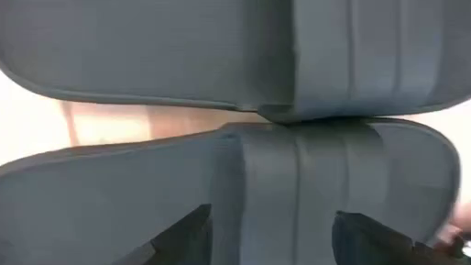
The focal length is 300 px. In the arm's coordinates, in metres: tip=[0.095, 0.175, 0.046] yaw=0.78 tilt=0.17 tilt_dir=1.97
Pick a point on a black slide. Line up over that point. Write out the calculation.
Black slide: pixel (349, 56)
Going straight down, the gripper lands at: (268, 205)
Offset right in the image ≈ 0.029 m
Offset up in the image ≈ 0.057 m
Image right, in the arm's axes = (cos(yaw), sin(yaw)) = (cos(0.78), sin(0.78)) = (0.711, 0.703)
Image up, in the arm's axes = (-sin(yaw), cos(yaw)) = (-0.703, 0.711)
Move = offset right × image right + offset up × image up = 0.029 × (0.711, 0.703) + 0.057 × (-0.703, 0.711) = (-0.019, 0.061) m
Goal = tip + move = (0.095, 0.175) + (-0.019, 0.061) = (0.076, 0.236) m
Length of the move = √((-0.019)² + 0.061²) = 0.064 m
Lined up before moving (within 0.02 m)? 0.064 ≥ 0.02, so no
